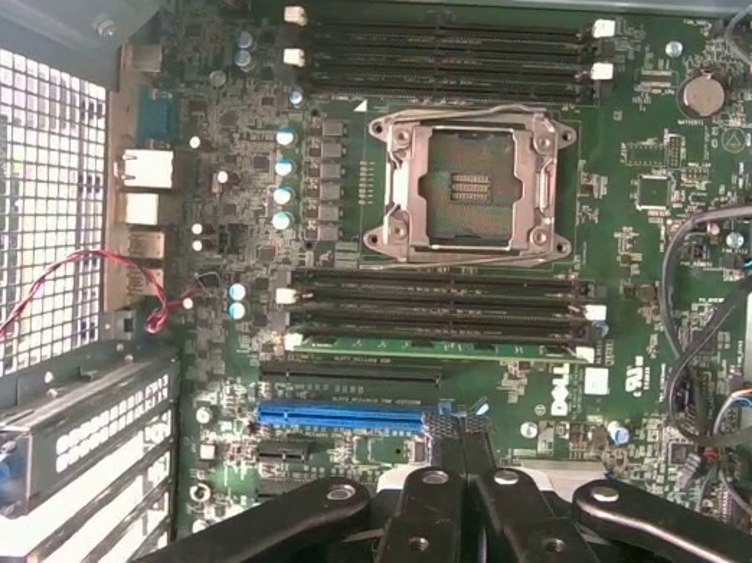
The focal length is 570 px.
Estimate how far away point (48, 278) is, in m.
0.22
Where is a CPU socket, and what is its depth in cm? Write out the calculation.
Pixel: (471, 173)
Edges: (386, 181), (556, 187)
Span in the image = sqrt((556 - 386)**2 + (187 - 181)**2) = 170 px
Physical span ~ 8.5 cm
Distance = focal length * physical span / span in the image = 570 * 8.5 / 170 = 28.5 cm
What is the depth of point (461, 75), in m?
0.29
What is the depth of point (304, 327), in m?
0.28
